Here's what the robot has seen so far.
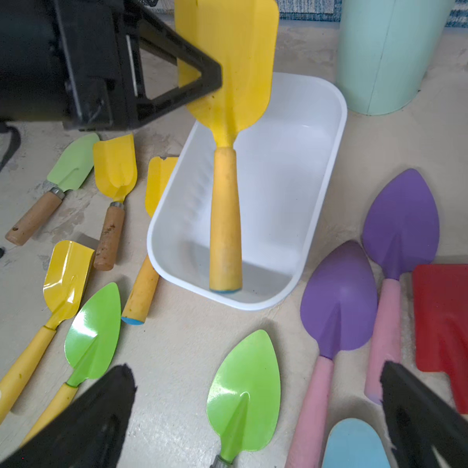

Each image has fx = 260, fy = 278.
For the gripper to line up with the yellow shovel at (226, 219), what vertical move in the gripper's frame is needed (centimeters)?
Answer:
up 0.8 cm
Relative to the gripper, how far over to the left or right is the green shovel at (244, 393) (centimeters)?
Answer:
left 1.0 cm
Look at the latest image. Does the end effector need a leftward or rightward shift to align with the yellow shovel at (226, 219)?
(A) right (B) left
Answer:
B
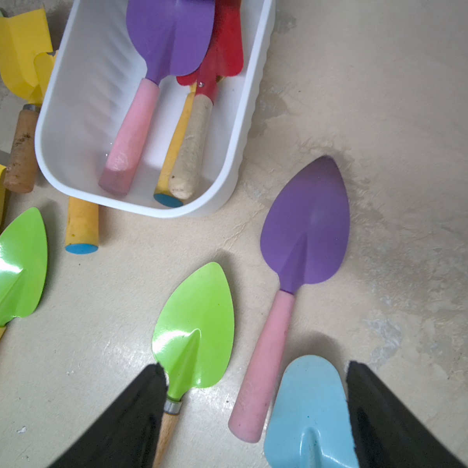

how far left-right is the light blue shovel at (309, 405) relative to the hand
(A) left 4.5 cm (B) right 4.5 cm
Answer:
B
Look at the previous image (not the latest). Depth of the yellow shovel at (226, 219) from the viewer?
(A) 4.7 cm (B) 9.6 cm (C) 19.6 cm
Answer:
C
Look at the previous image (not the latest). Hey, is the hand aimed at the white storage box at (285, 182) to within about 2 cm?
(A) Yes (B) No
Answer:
B
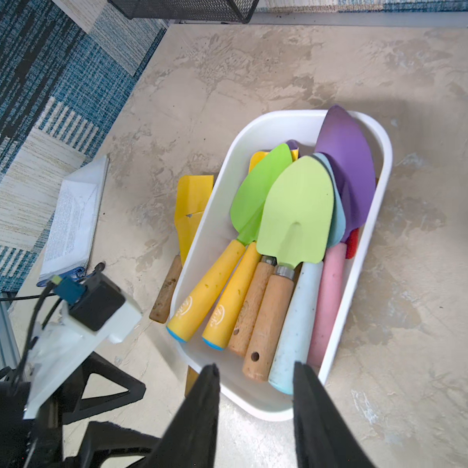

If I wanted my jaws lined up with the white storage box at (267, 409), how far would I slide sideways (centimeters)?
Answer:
right 0.9 cm
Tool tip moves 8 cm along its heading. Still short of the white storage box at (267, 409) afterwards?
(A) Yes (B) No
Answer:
B
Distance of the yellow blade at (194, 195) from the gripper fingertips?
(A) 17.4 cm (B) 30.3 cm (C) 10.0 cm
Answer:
B
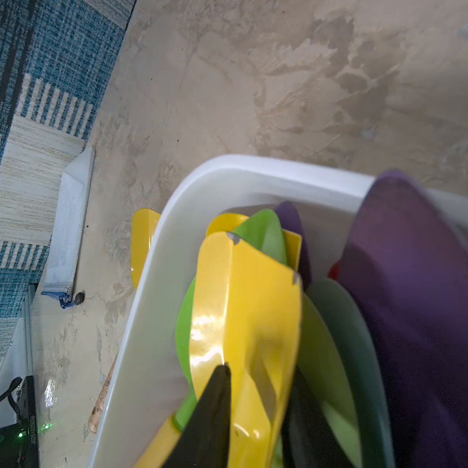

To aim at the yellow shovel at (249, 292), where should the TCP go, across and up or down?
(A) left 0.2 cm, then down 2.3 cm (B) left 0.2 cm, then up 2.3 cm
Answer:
B
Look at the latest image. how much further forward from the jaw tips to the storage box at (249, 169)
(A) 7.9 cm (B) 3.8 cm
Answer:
B
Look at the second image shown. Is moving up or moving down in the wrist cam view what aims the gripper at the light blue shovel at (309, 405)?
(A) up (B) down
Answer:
B
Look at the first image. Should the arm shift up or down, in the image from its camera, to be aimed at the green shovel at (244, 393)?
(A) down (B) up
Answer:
A
